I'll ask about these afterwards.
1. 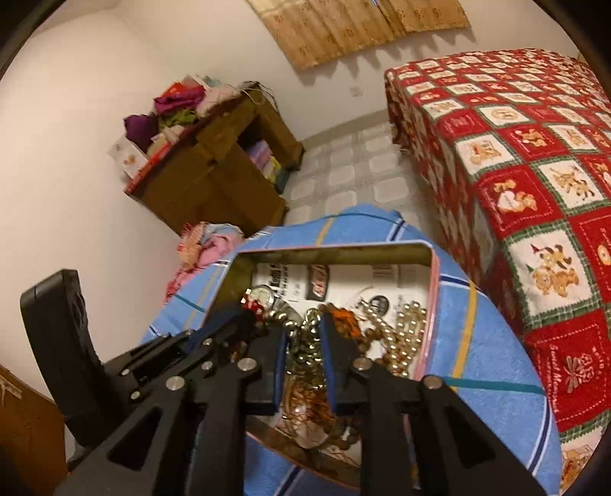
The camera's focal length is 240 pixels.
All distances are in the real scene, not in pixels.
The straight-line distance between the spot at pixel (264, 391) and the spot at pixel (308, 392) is 0.097 m.
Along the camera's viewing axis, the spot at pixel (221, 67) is 1.375 m out.
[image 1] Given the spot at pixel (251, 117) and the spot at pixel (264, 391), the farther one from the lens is the spot at pixel (251, 117).
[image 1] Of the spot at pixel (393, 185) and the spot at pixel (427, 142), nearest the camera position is the spot at pixel (427, 142).
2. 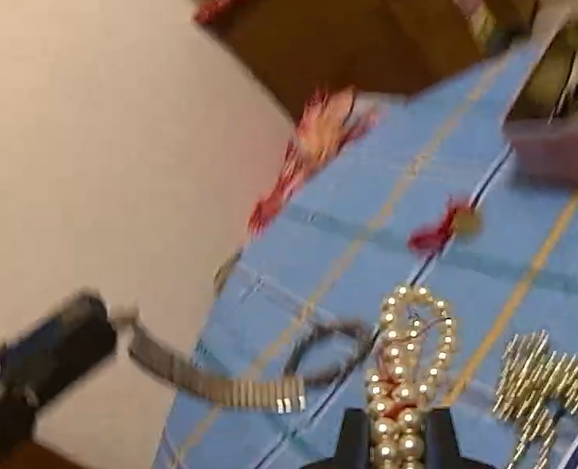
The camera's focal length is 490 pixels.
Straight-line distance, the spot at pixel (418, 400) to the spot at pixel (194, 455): 0.272 m.
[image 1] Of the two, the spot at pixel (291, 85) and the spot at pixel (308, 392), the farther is the spot at pixel (291, 85).
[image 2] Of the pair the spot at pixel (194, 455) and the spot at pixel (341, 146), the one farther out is the spot at pixel (341, 146).
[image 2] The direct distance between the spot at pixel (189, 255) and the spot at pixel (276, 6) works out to 0.742 m.
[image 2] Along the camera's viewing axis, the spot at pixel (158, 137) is 1.337 m out.
